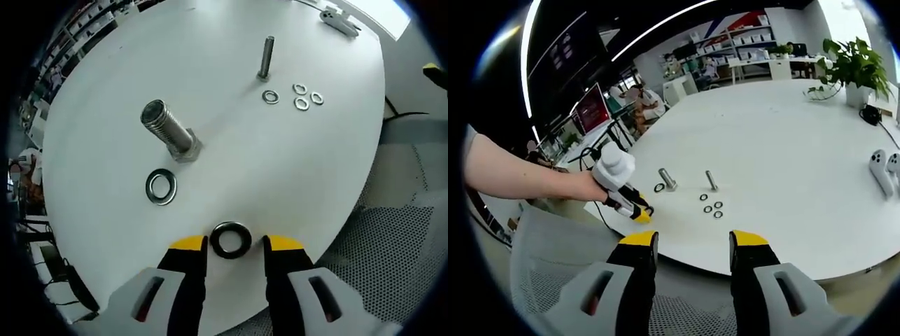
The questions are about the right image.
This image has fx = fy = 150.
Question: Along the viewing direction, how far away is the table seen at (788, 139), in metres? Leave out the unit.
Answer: 0.359

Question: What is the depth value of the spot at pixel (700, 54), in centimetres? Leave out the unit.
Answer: 469.3

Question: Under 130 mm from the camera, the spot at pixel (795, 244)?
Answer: no

